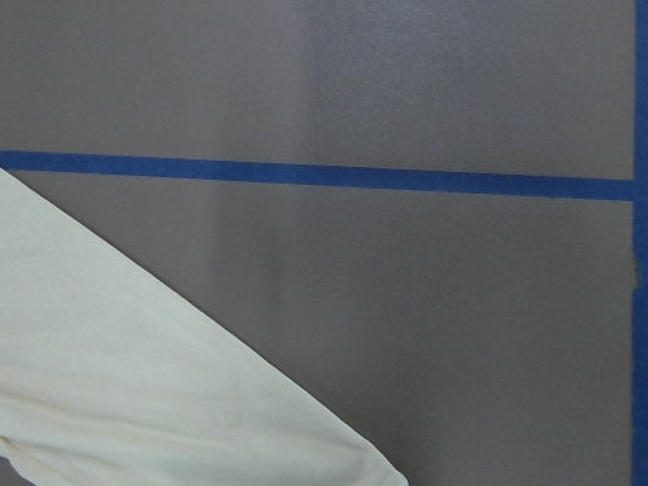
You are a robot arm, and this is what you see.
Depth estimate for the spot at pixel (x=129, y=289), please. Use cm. Approx. 29.0 centimetres
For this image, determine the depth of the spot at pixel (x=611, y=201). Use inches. Approx. 10.6 inches
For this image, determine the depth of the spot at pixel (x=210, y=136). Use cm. Approx. 29.4 centimetres
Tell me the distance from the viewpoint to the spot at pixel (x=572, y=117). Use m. Approx. 0.276 metres
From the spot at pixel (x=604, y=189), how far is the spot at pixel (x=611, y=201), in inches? Approx. 0.3 inches
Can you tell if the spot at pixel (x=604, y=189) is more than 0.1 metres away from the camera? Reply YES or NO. YES
